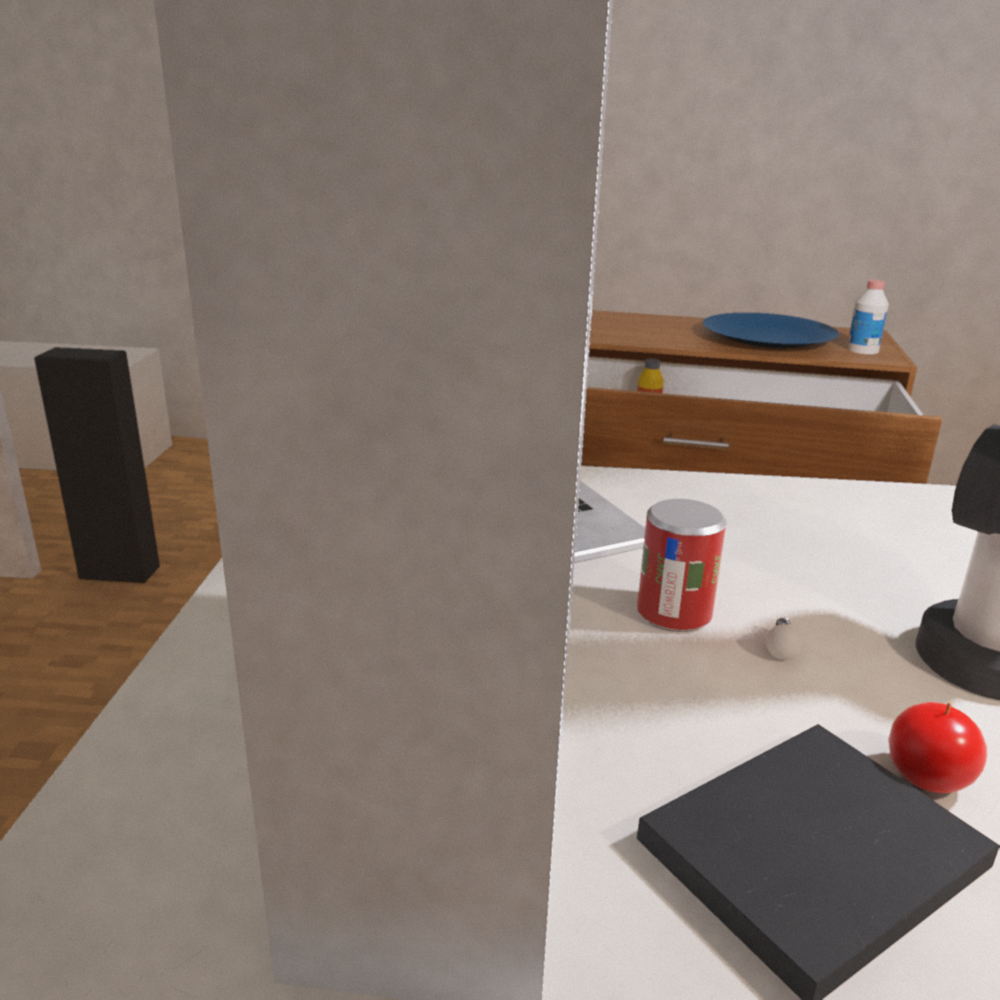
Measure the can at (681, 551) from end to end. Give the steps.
Actual size ~ 12.6 cm
Edge pixels: (670, 630), (689, 499)
Size in pixels = sqrt((689 - 670)**2 + (630 - 499)**2) = 132 px
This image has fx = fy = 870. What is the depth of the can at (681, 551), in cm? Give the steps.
Depth = focal length * actual size / size in pixels = 870 * 12.6 / 132 = 83.0 cm
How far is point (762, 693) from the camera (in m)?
0.748
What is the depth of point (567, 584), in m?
0.366
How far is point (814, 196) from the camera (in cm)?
254.0
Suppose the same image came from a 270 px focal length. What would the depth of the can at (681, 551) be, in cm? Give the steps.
Depth = focal length * actual size / size in pixels = 270 * 12.6 / 132 = 25.8 cm
